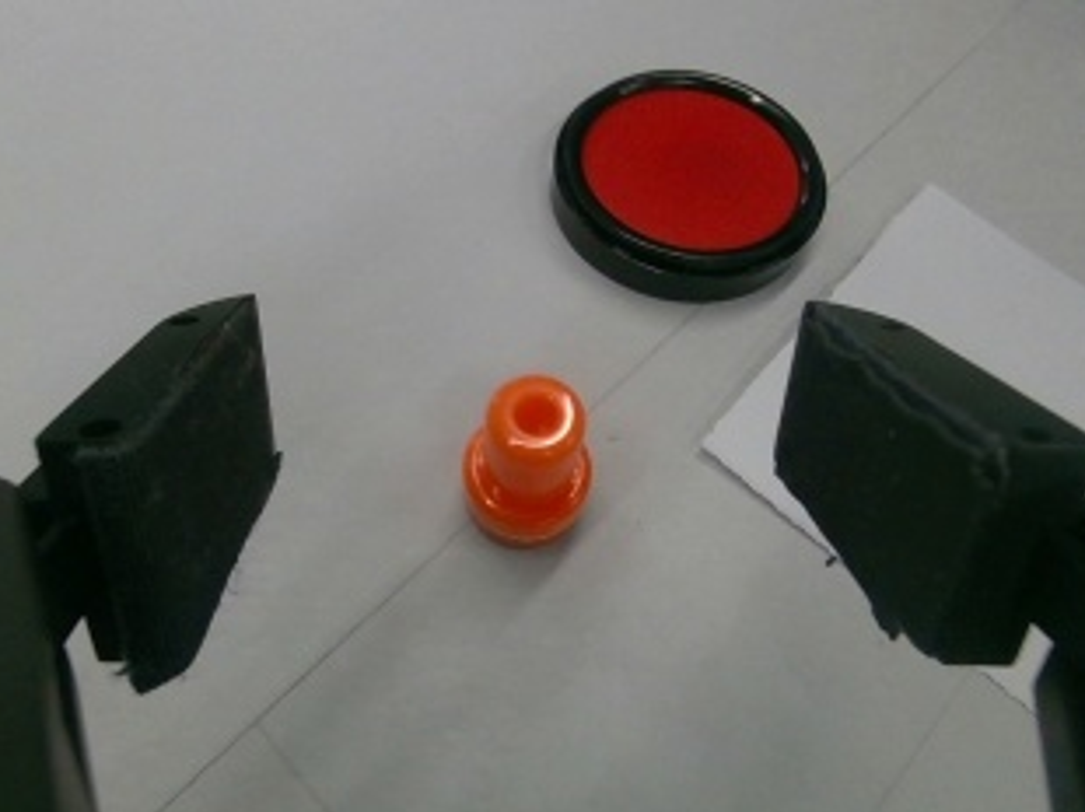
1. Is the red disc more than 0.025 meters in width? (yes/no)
Yes.
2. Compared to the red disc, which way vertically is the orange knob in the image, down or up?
Down.
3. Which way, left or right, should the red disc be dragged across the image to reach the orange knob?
Left.
